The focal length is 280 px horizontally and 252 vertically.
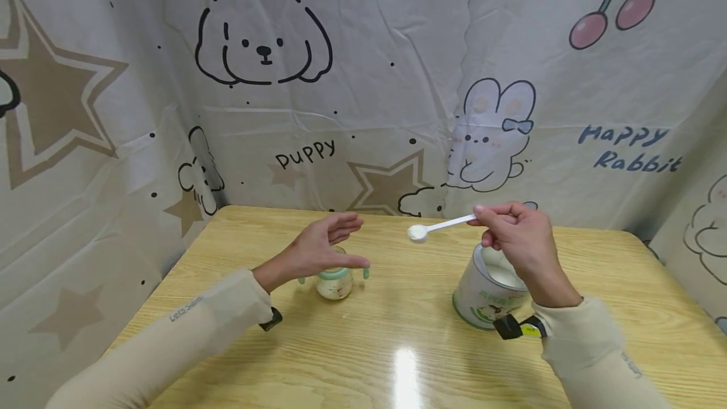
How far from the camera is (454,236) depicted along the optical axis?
638mm

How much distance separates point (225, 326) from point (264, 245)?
0.320 metres

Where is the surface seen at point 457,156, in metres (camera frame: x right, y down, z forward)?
(0.195, -0.114, 0.582)

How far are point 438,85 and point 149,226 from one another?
0.584 metres

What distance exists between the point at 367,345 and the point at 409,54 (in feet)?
1.749

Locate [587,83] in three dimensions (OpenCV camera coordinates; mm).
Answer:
(375, -227, 469)

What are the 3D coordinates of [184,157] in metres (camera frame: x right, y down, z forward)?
(-0.375, -0.111, 0.582)

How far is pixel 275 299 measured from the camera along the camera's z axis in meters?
0.504

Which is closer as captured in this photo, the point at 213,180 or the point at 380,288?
the point at 380,288

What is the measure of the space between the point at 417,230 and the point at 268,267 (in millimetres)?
200

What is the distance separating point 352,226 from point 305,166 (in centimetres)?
25.8

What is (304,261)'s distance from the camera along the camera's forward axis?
13.76 inches

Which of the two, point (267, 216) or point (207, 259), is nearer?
point (207, 259)

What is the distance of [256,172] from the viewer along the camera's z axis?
2.155 ft

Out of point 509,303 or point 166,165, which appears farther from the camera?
point 166,165

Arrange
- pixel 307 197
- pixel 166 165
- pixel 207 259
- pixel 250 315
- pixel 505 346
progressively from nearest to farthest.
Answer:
pixel 250 315, pixel 505 346, pixel 166 165, pixel 207 259, pixel 307 197

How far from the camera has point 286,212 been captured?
705 millimetres

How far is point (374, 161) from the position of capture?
602 millimetres

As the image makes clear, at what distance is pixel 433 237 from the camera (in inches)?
25.11

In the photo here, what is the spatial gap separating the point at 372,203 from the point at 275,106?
31.2 cm

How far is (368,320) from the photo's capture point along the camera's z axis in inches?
18.96

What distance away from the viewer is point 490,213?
13.98 inches

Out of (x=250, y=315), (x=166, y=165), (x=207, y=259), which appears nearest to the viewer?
(x=250, y=315)
